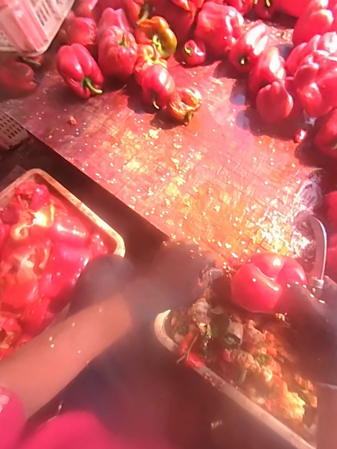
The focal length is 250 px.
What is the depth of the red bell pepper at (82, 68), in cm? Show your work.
Edges: (63, 45), (94, 95)
Actual size ≈ 14.2 cm
Size in pixels = sqrt((94 - 63)^2 + (95 - 45)^2) = 59 px
Distance = focal length * actual size / size in pixels = 250 * 14.2 / 59 = 60.2 cm
